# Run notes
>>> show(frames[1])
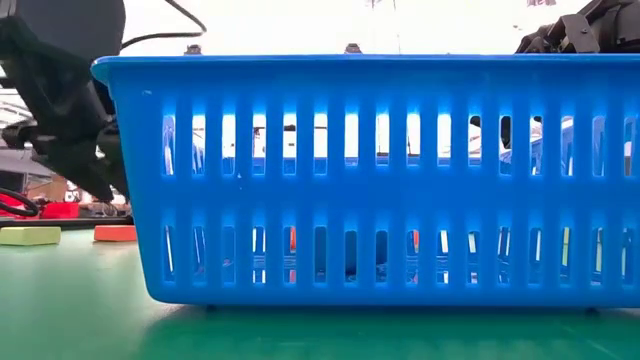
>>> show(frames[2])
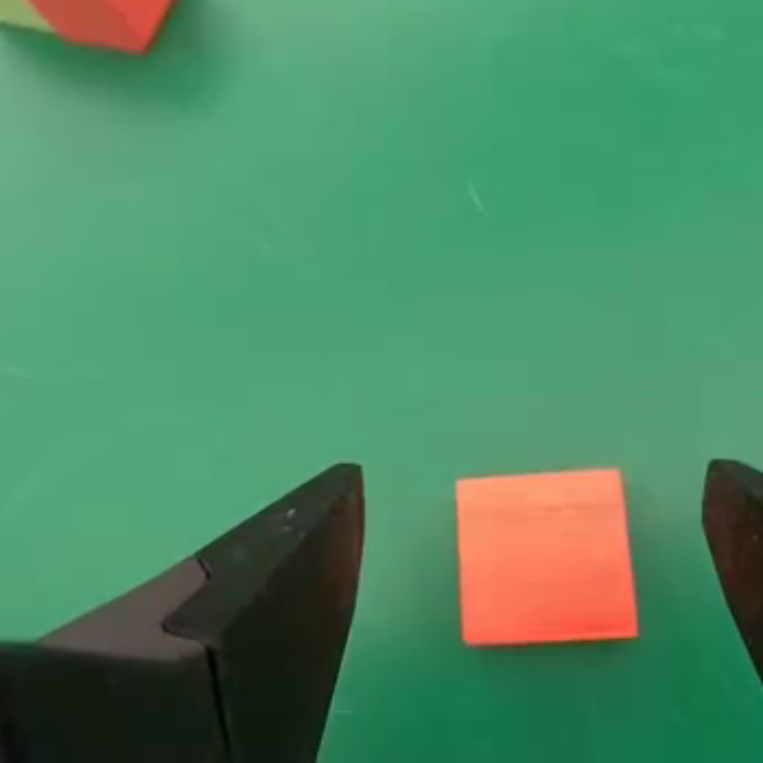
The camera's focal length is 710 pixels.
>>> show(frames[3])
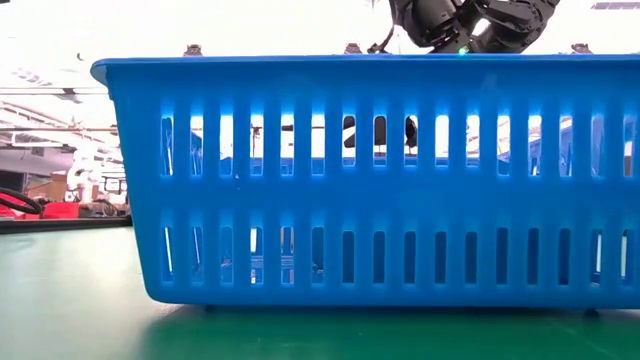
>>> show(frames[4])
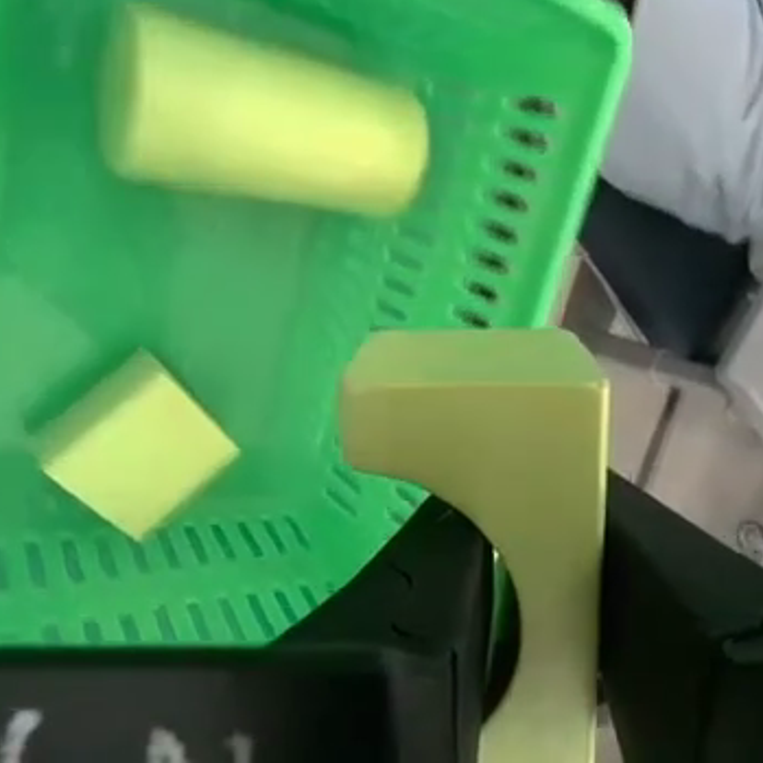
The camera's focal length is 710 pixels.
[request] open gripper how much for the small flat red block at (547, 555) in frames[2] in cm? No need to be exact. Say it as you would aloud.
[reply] three centimetres
